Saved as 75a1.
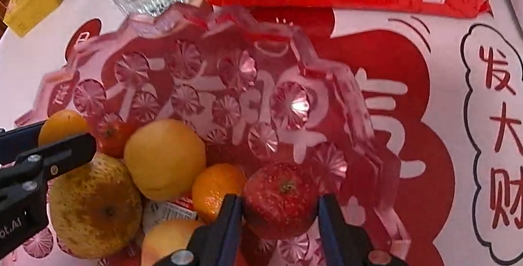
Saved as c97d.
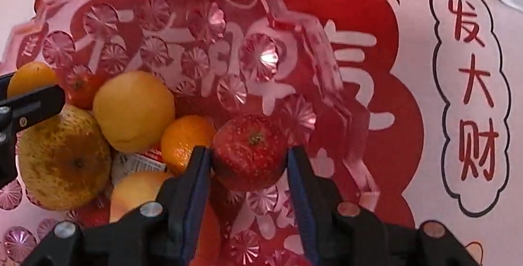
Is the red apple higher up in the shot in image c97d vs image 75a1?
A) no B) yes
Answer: B)
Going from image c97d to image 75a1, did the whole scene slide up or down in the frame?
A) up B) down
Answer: B)
